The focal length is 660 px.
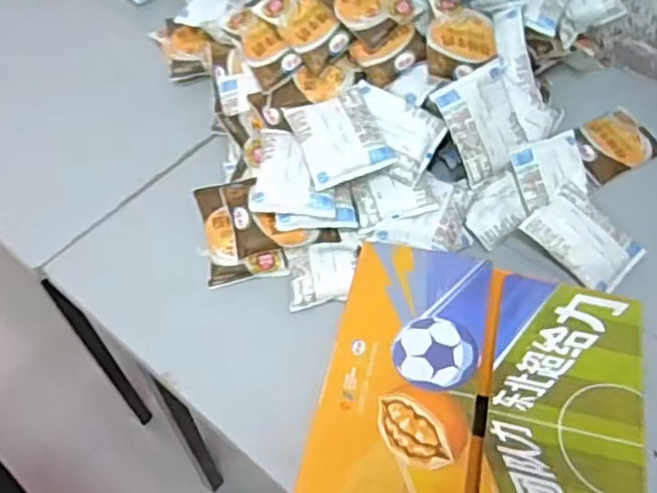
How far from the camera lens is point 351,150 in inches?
30.09

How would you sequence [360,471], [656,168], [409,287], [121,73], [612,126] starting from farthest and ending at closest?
[121,73] > [656,168] > [612,126] > [409,287] > [360,471]

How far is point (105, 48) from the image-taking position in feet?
3.737

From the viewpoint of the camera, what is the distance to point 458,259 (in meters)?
0.669

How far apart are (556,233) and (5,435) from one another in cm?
123.0

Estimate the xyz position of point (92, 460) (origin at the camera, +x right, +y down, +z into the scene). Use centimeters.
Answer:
(-50.2, 45.3, 140.4)

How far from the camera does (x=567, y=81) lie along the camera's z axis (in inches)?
39.24

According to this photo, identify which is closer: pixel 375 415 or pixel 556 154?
pixel 375 415

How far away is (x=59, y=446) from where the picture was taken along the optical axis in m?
1.410

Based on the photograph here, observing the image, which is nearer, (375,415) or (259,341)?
(375,415)

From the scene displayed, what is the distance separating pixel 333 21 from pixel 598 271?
440 mm

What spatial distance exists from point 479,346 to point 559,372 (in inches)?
2.99

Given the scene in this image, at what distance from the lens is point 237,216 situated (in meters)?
0.772

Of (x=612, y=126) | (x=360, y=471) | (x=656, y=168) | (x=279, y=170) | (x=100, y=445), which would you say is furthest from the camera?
(x=100, y=445)

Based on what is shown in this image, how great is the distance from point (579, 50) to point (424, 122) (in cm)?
30.9

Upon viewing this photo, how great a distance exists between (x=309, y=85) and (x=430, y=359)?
397mm

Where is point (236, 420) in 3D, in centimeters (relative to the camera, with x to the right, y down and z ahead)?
(-11.5, 22.0, 83.3)

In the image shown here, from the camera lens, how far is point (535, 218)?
2.620 feet

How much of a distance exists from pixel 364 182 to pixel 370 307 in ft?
0.652

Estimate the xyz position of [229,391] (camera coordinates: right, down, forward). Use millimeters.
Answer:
(-125, 184, 837)

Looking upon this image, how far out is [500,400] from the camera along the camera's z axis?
592mm

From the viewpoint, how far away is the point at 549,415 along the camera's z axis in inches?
22.95

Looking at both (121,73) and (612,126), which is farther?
(121,73)
